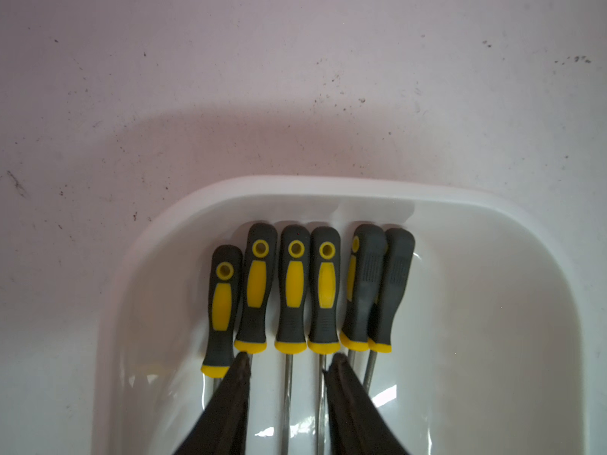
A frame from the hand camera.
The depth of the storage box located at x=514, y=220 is 9.5cm.
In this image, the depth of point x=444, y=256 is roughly 14.9cm.
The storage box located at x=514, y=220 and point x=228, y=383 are 11.0cm apart.
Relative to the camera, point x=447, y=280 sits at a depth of 15.2cm.
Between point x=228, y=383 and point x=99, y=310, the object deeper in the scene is point x=99, y=310.
